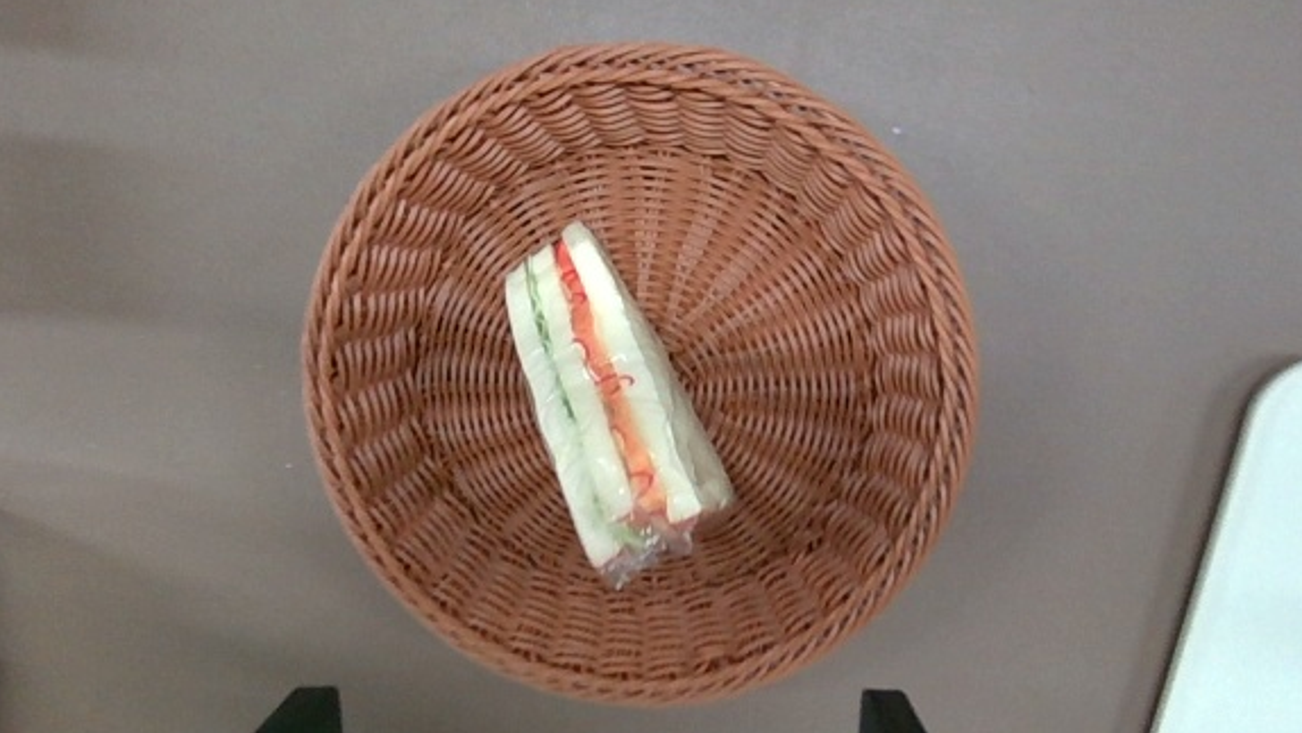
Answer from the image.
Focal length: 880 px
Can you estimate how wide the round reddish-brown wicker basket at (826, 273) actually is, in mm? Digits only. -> 288
